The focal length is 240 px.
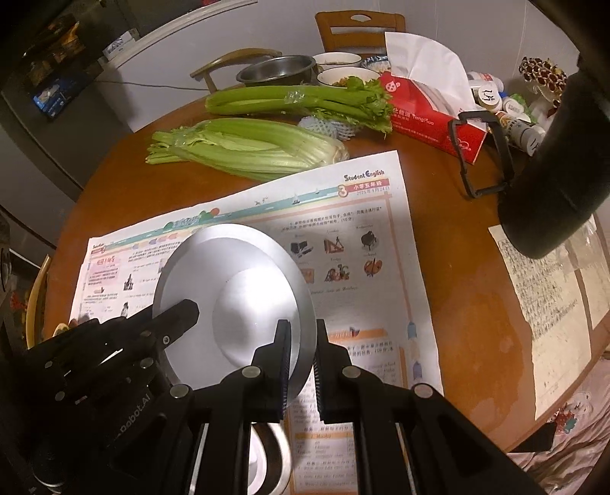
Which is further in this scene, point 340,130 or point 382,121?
point 340,130

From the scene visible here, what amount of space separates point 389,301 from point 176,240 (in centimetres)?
26.6

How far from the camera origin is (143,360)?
0.084m

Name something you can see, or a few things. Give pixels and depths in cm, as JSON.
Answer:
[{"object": "red tissue box", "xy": [431, 114], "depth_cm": 23.0}]

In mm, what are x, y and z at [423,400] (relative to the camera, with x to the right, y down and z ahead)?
(41, 45, 61)

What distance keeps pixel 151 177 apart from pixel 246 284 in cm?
36.4

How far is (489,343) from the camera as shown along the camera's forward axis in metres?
0.176

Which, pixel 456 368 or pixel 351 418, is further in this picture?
pixel 456 368

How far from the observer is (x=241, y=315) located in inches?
6.37

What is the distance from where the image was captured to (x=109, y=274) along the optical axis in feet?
0.931

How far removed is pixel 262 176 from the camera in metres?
0.275

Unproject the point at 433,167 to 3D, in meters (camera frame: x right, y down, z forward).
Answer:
(0.182, -0.138, 0.267)

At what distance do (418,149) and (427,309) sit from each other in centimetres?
23.4

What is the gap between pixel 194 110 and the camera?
449 mm

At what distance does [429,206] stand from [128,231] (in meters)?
0.449

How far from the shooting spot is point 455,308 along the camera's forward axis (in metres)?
0.198

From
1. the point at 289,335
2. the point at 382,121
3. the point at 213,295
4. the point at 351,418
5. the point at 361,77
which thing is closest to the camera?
the point at 351,418

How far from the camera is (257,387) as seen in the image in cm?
7.4
